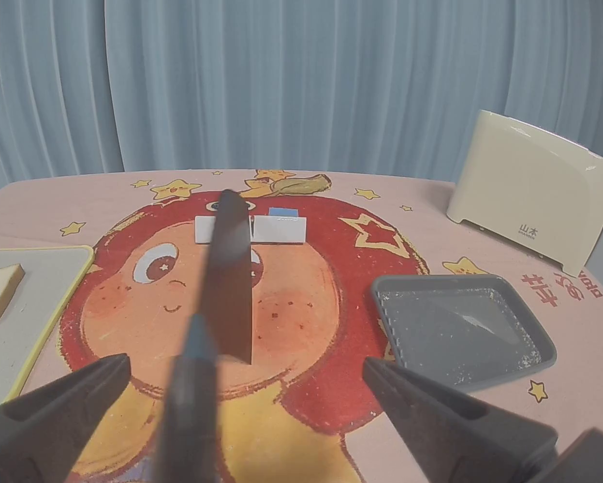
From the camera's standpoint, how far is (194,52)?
0.70 meters

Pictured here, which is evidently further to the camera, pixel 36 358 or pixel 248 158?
pixel 248 158

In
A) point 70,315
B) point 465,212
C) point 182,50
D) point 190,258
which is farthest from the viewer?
point 182,50

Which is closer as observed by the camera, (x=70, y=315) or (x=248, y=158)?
(x=70, y=315)

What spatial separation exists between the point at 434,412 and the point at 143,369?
0.525 feet

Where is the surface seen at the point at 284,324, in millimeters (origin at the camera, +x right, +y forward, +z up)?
(-12, 182, -61)

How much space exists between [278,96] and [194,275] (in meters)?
0.80

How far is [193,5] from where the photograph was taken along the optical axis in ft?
1.98

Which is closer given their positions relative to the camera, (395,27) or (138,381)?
(138,381)

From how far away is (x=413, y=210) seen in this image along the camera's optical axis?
0.37m

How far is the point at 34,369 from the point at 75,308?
63mm

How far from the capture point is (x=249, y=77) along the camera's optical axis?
2.497 feet

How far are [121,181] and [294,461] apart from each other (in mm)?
481

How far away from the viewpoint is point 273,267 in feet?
0.76

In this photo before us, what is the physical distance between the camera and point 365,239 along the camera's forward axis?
0.29 metres

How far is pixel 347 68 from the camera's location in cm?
77.5

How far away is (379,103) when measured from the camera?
849 millimetres

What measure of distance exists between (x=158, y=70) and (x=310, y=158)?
654 mm

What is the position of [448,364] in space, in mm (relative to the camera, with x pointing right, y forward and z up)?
(105, 159, -84)

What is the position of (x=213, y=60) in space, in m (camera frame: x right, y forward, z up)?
(-0.280, 0.714, 0.631)

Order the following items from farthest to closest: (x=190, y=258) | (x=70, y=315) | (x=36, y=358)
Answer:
(x=190, y=258) > (x=70, y=315) > (x=36, y=358)

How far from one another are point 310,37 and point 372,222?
0.76 m

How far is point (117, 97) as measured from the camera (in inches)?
26.68
